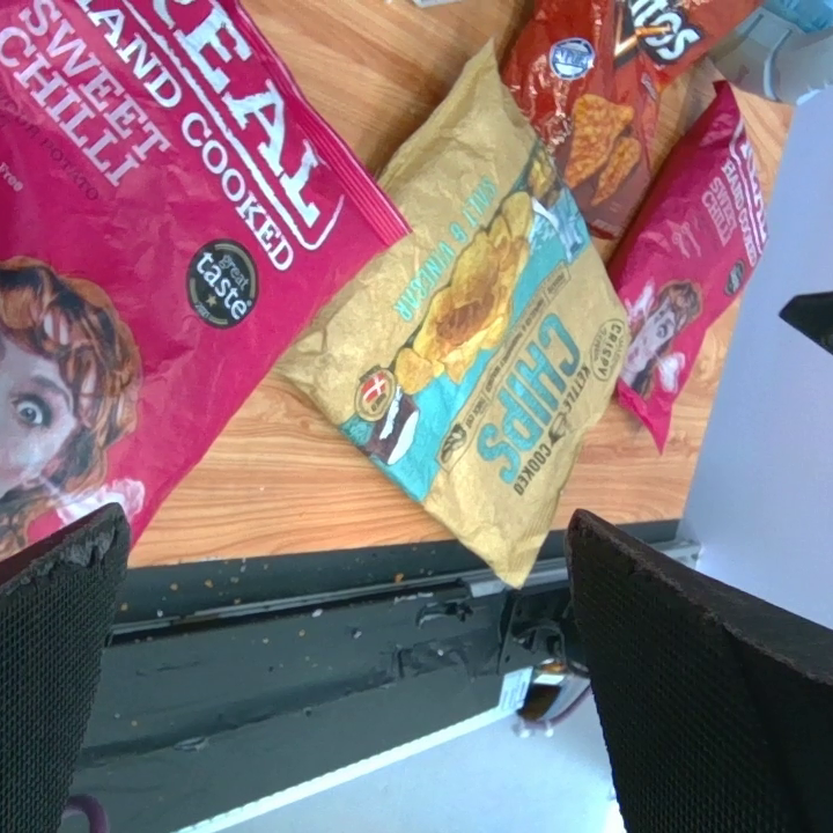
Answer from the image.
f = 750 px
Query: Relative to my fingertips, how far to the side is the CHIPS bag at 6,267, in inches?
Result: left: 4.3 in
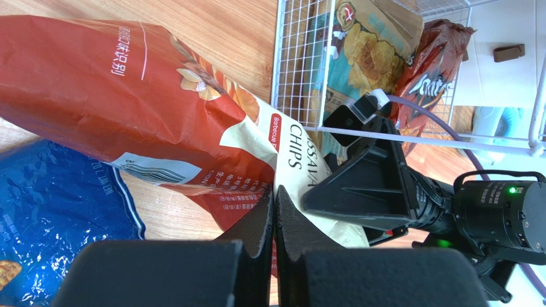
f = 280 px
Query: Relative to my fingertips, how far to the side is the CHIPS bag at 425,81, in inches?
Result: right: 7.3 in
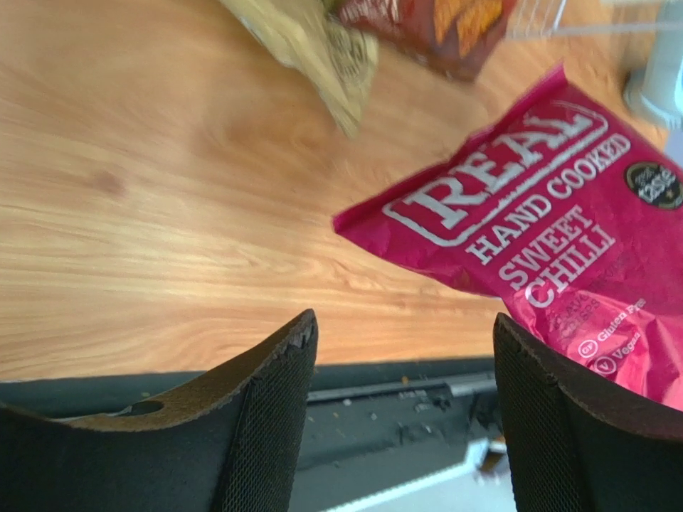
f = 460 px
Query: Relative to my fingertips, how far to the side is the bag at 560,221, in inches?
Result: right: 3.4 in
